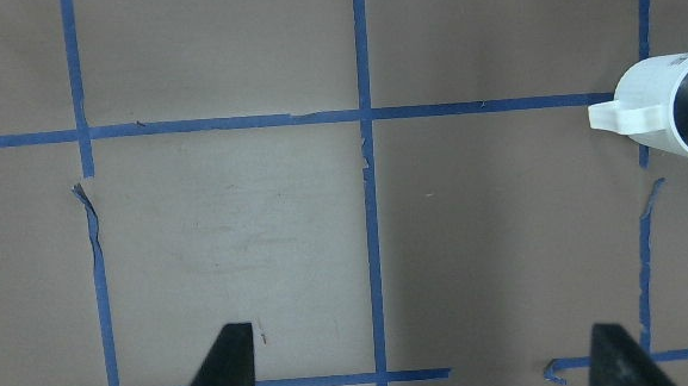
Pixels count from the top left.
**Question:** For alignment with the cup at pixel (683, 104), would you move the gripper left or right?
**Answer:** right

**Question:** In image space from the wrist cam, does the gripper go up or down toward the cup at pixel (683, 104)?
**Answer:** up

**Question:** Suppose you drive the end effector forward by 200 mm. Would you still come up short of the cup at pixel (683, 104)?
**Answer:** yes

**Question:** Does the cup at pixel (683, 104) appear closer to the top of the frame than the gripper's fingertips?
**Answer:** yes

